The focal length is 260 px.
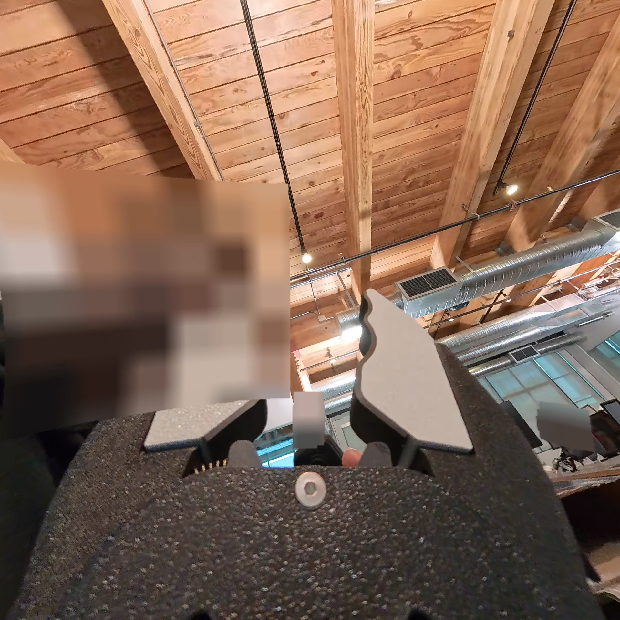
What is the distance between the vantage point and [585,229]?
336.5 cm

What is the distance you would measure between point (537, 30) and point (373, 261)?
90.58 inches

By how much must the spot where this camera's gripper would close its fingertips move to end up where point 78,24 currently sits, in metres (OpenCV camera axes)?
(-1.311, -1.610, 1.332)

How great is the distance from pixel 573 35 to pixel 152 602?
3942 millimetres

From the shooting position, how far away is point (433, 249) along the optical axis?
3716mm

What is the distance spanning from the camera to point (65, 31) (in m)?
1.480

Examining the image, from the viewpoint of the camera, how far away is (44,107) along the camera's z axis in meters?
1.684

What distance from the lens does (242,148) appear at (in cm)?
215.4

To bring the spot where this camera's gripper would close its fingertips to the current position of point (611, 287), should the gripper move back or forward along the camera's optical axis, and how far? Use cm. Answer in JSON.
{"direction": "forward", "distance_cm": 476.7}

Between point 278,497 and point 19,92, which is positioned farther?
point 19,92

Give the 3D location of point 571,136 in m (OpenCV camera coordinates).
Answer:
(2.797, -1.854, 2.783)

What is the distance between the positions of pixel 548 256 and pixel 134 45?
4.369m

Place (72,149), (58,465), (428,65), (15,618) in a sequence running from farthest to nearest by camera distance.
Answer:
(428,65), (72,149), (58,465), (15,618)

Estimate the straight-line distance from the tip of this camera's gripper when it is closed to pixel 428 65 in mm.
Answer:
2899

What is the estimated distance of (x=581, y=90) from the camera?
8.485 ft

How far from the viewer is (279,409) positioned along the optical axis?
4.622m

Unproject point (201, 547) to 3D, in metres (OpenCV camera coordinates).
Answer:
(-0.018, 0.039, 0.042)

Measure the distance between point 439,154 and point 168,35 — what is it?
2456mm

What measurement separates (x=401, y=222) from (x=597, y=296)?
184.09 inches

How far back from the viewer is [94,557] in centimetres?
4.2

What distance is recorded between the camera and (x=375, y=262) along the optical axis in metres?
3.597

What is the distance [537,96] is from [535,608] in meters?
3.927

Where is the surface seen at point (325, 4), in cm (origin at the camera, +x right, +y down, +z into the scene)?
(10.3, -197.4, 167.8)

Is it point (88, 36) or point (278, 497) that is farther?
point (88, 36)

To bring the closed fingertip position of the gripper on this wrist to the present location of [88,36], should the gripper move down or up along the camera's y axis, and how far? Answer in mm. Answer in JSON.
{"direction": "up", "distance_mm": 1585}

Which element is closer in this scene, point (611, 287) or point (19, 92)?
point (19, 92)

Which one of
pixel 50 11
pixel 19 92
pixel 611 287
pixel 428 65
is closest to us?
pixel 50 11
